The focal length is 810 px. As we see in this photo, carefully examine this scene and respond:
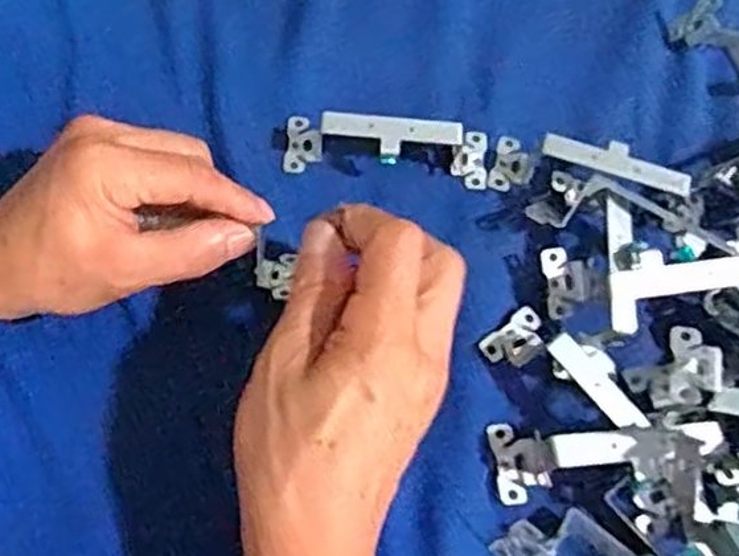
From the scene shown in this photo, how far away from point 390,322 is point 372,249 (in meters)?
0.030

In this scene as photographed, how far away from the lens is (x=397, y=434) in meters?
0.307

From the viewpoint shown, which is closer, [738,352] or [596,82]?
[738,352]

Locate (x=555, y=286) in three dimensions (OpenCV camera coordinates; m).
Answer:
(0.087, 0.002, 0.406)

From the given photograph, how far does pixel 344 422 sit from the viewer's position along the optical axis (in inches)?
11.60

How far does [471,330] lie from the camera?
1.310ft

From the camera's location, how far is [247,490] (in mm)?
305

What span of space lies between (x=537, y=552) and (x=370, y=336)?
0.422ft

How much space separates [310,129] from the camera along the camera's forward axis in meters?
0.432

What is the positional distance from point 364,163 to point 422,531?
17.9 centimetres

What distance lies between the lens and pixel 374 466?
0.998 feet

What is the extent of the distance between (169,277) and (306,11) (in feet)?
0.663

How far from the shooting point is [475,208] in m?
0.427

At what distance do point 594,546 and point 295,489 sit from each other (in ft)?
0.474

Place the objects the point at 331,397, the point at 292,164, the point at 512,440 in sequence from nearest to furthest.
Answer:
the point at 331,397, the point at 512,440, the point at 292,164

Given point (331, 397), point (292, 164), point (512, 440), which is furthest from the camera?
point (292, 164)

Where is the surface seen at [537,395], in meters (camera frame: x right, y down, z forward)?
(0.074, 0.051, 0.393)

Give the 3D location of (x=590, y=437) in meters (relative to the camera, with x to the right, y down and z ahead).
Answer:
(0.089, 0.064, 0.362)

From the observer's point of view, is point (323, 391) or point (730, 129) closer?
point (323, 391)

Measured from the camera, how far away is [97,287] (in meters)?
0.335

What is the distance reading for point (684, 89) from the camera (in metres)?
0.462

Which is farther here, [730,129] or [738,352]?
[730,129]

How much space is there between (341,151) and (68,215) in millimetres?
160
